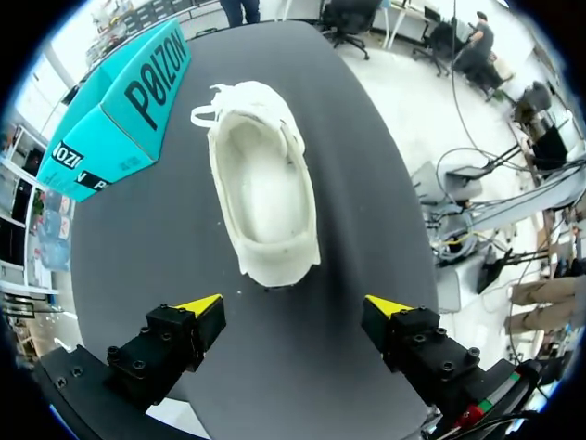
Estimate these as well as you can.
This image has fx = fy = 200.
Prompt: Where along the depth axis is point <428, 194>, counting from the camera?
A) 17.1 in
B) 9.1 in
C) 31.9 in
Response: C

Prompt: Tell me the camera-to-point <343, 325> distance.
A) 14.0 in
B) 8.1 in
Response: B

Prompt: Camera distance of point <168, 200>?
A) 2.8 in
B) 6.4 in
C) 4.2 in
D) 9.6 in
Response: D

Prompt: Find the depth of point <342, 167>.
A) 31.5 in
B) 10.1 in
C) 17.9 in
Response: B

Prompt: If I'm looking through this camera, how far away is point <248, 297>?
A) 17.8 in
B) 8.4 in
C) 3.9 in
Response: B

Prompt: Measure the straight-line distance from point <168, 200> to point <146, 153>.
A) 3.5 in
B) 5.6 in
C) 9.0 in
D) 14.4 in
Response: A

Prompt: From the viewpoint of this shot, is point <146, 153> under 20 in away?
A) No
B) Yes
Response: B

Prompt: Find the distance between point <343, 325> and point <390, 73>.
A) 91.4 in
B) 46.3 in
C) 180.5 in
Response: A

